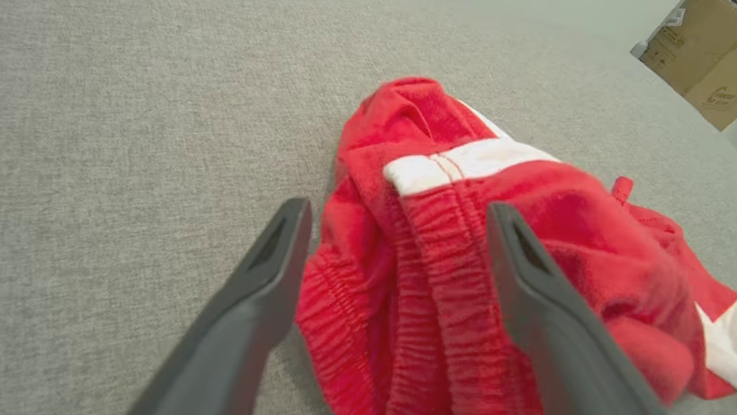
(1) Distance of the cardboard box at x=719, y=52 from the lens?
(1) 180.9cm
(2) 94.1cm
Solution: 2
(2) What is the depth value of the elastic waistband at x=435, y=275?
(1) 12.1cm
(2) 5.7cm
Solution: 1
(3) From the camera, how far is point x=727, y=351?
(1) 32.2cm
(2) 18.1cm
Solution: 2
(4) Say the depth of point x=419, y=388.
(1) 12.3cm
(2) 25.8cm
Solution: 1
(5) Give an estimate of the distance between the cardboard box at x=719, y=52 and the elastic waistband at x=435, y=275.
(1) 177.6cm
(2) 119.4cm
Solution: 2
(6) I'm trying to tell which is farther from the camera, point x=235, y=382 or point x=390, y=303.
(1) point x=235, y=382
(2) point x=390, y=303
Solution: 2
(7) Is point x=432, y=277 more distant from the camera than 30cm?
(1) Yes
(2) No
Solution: 2
